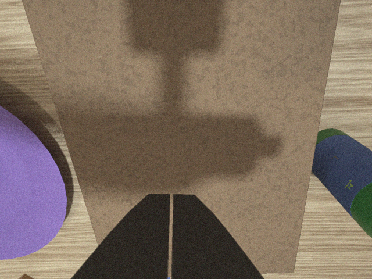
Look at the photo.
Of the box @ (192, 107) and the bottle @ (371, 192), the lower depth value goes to the box.
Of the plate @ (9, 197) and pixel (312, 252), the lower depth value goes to the plate @ (9, 197).
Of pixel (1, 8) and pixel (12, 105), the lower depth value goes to pixel (1, 8).
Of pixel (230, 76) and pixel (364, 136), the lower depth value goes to pixel (230, 76).
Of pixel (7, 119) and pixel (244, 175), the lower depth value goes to pixel (244, 175).
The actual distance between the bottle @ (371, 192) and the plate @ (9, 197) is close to 33.3 cm.
